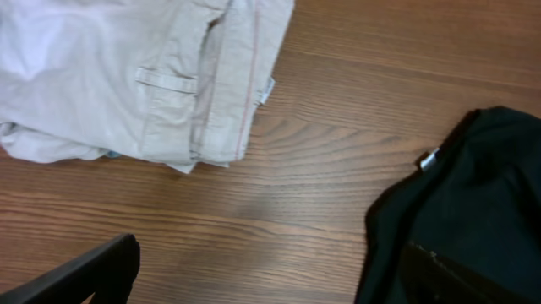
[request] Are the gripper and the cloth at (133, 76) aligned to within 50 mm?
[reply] no
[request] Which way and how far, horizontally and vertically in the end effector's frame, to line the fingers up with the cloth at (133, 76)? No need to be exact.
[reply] left 0.12 m, up 0.03 m
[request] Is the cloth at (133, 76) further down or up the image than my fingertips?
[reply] up
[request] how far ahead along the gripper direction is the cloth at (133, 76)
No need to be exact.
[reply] 0.18 m
